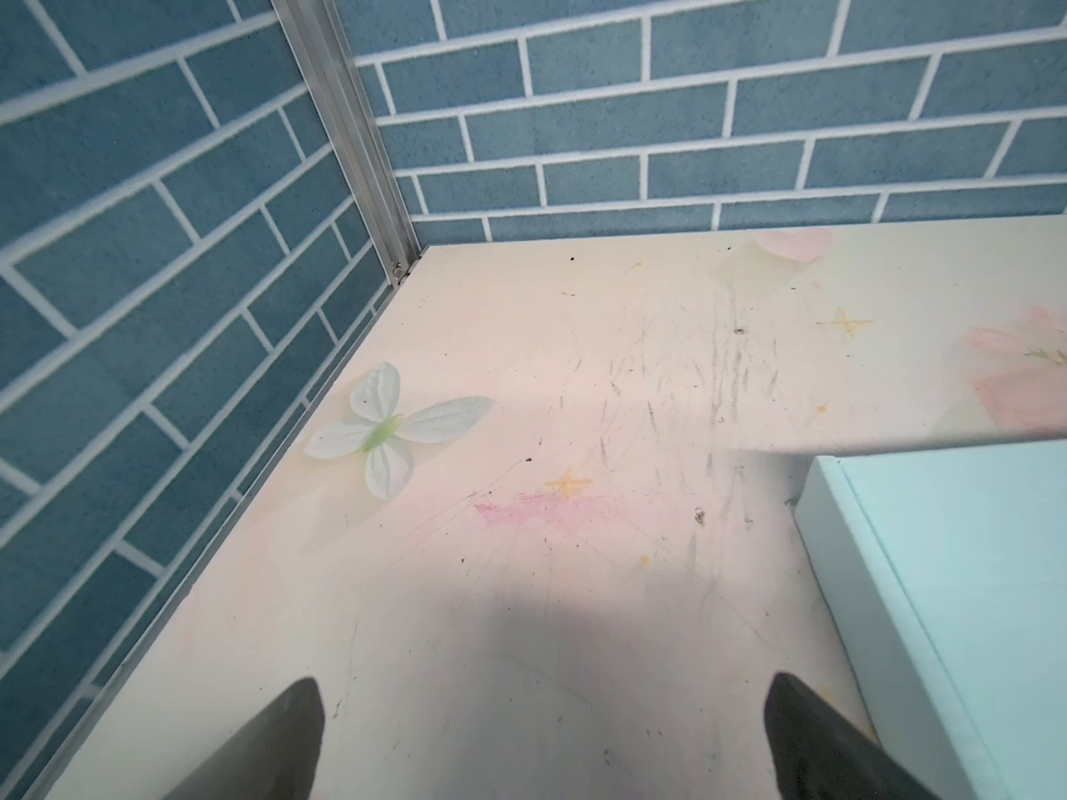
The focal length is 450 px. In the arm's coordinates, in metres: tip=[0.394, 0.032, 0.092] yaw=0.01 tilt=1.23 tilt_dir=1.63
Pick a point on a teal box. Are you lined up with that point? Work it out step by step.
Teal box: pixel (1004, 565)
Spot straight below the gripper: (570, 776)
Gap right in the picture ≈ 0.139 m
Gap up in the picture ≈ 0.040 m
Picture right, in the arm's axes = (cos(yaw), sin(yaw)) = (cos(0.01), sin(0.01)) = (1.000, 0.010)
Picture up, in the arm's axes = (-sin(yaw), cos(yaw)) = (-0.010, 1.000)
Move = gap right * picture right + gap up * picture up = 0.139 * (1.000, 0.010) + 0.040 * (-0.010, 1.000) = (0.139, 0.041) m
Goal = tip + move = (0.394, 0.032) + (0.139, 0.041) = (0.533, 0.073) m
Length of the move = sqrt(0.139^2 + 0.041^2) = 0.145 m
Lined up (within 0.02 m)? 0.145 >= 0.02, so no
